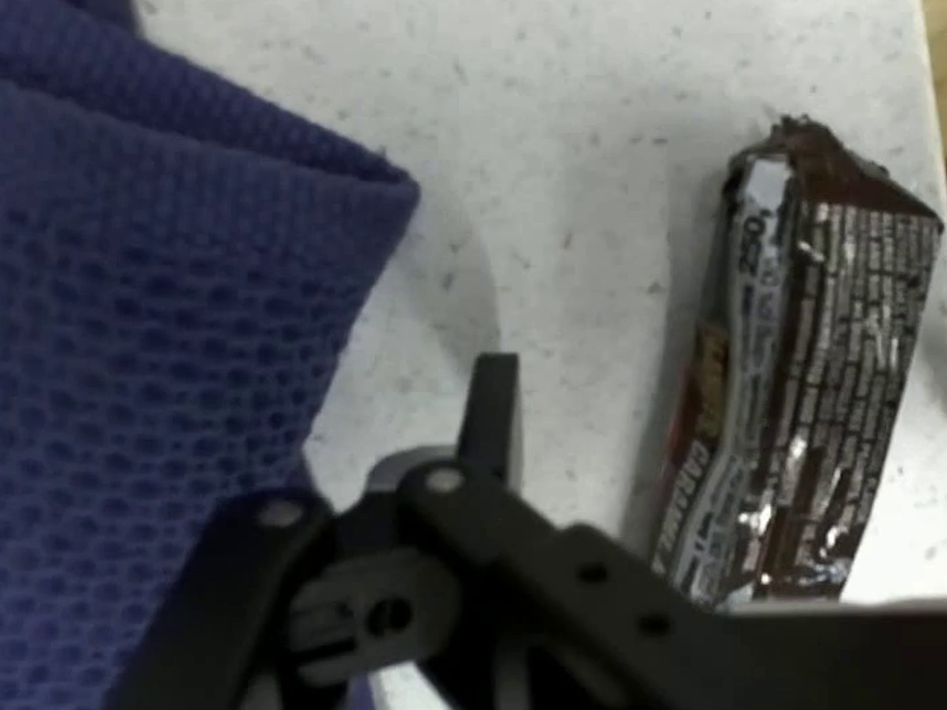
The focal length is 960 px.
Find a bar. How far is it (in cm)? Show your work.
Position in the image: (809, 391)
Endpoints: (698, 350), (904, 391)
Size in pixels = √((904 − 698)² + (391 − 350)²) = 210 px
True size ≈ 3.2 cm
Depth = focal length × true size ÷ size in pixels = 960 × 3.2 ÷ 210 = 14.6 cm
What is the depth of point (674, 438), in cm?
16.4
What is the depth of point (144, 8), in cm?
16.3
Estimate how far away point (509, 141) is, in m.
0.164
